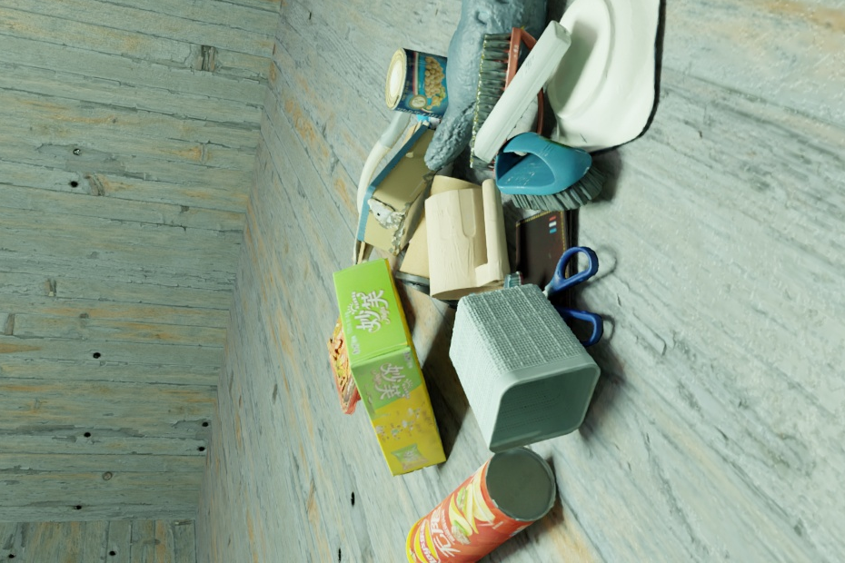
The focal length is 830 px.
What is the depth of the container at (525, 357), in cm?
71.5
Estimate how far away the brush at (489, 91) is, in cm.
82.0
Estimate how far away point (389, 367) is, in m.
0.941
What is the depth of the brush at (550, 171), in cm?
75.8
